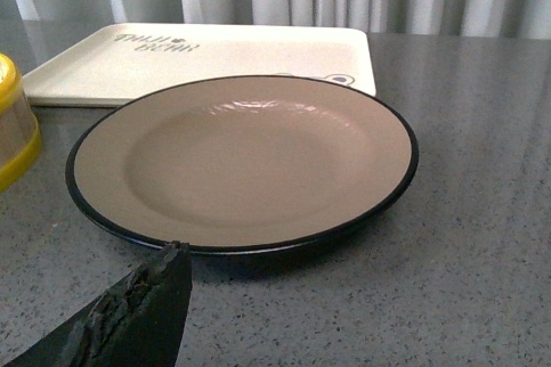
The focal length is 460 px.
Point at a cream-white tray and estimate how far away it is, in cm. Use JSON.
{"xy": [127, 62], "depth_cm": 58.7}
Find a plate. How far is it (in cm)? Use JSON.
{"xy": [241, 164], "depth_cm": 33.8}
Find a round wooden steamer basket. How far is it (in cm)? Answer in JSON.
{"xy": [2, 141], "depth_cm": 33.2}
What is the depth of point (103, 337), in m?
0.07
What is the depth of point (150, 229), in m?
0.23
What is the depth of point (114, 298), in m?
0.08
